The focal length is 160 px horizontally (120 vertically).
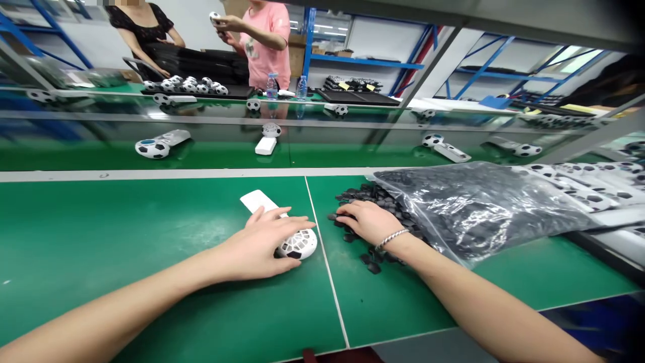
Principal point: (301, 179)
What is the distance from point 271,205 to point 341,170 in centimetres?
23.7

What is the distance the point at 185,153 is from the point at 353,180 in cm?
52.0

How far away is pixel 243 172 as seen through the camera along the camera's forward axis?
0.390m

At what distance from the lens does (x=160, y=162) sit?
44.2 cm

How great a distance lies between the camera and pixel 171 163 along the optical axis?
0.450m

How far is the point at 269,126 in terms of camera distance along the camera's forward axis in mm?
516

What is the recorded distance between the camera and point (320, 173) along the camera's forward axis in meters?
0.413

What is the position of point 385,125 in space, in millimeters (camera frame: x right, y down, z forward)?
(1062, -902, 1978)

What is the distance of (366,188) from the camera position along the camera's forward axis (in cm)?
38.6

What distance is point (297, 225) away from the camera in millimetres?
221

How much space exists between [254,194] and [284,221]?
10.7cm

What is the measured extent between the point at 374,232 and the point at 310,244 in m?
0.095

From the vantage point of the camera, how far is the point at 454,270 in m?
0.188

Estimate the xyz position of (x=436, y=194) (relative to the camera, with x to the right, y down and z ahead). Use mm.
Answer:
(261, 40, 303)

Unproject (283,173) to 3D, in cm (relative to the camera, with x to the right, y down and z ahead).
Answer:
(-4.4, -2.0, 40.3)

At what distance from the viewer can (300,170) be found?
0.420m
